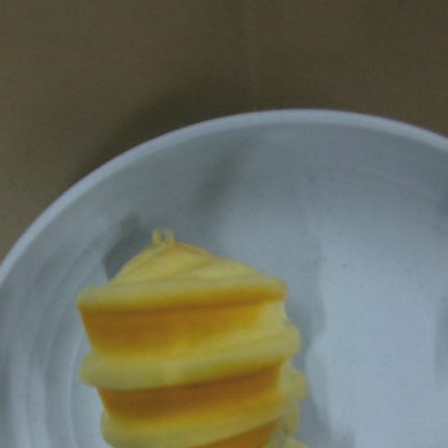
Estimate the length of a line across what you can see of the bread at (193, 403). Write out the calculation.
Physical size ≈ 6.2 cm
Endpoints: (100, 423), (304, 380)
Size in the image = √((304 − 100)² + (423 − 380)²) = 208 px
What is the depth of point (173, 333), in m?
0.13
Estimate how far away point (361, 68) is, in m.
0.15
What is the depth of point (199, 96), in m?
0.16
